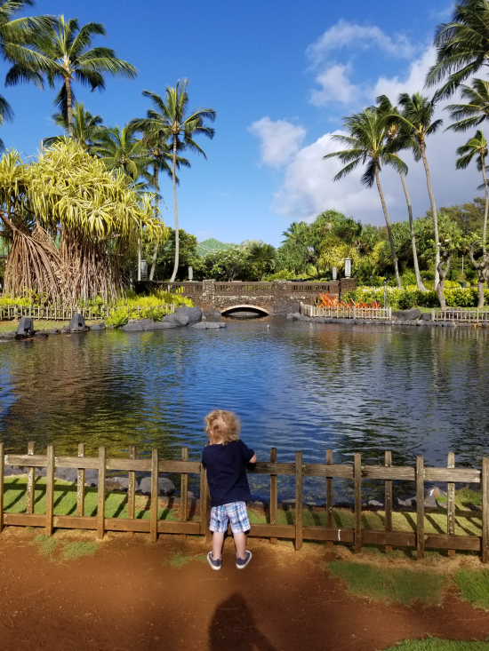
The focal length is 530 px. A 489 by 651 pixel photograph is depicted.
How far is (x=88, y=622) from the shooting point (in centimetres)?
413

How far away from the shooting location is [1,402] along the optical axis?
1309 centimetres

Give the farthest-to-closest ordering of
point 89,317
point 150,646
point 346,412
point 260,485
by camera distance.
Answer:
point 89,317, point 346,412, point 260,485, point 150,646

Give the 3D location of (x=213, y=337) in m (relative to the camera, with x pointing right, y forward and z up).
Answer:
(-1.69, 29.44, -0.69)

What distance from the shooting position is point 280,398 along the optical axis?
546 inches

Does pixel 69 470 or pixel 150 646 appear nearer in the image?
pixel 150 646

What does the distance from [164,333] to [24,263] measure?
10692 millimetres

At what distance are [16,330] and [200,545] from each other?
24.3m

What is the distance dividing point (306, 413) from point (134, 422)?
12.8 ft

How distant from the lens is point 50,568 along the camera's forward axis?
4898mm

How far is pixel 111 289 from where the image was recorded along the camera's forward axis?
1448 inches

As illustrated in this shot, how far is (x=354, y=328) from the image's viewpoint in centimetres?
3459

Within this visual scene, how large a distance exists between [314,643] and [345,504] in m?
2.94

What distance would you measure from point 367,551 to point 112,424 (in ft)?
24.2

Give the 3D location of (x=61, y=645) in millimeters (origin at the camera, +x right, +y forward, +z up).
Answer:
(-1322, 3869, -2315)

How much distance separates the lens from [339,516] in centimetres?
614

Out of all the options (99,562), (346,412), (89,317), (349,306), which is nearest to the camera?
(99,562)

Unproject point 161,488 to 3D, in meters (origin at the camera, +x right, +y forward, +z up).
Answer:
(-1.14, 7.34, -2.24)

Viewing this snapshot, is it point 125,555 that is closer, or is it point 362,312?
point 125,555

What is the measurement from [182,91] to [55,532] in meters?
51.3

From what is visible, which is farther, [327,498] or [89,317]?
[89,317]

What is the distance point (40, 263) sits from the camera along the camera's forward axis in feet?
113

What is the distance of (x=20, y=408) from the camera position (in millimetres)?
12586
